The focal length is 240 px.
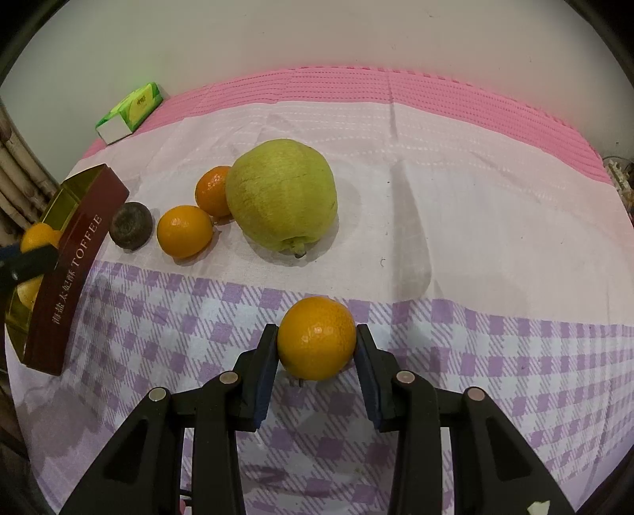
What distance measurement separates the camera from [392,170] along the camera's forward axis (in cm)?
17.9

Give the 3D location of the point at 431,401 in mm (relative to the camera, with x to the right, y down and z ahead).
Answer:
(37, 42, 62)

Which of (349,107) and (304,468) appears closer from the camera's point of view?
(304,468)

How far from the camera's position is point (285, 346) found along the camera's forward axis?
10.2 cm

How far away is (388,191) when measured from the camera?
6.72 inches

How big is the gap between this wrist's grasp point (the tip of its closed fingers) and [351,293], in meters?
0.03

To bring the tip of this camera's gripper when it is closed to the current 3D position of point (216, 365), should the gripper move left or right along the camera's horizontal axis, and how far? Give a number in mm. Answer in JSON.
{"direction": "left", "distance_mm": 59}

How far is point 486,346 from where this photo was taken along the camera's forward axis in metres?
0.11

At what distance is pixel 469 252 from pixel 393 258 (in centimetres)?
5.6

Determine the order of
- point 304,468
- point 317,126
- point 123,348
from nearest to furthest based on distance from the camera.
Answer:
point 304,468, point 123,348, point 317,126

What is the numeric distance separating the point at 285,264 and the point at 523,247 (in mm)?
184

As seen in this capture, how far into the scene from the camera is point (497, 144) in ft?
0.64

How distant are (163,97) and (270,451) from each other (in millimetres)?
621

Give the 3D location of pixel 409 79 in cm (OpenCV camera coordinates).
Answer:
(14.2, -28.9, 26.7)

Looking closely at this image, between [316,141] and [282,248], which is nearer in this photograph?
[282,248]

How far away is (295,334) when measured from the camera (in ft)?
0.33

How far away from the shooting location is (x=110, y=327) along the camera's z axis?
142 mm

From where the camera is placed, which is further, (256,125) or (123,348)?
(256,125)

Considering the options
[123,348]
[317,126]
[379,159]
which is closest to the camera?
[123,348]

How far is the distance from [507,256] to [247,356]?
180 millimetres

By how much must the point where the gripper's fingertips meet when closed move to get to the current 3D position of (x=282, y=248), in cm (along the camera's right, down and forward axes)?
(-2.0, -4.9, 1.1)

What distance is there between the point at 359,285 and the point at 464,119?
0.27 metres

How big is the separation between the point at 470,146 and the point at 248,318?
261 mm

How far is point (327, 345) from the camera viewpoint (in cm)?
9.8

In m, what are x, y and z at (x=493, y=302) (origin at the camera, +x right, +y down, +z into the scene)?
(0.115, 0.021, 0.126)

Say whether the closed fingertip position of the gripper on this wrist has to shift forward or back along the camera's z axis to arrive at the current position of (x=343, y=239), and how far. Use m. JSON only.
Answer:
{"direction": "forward", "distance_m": 0.027}

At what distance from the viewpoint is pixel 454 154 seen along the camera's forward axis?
7.36 inches
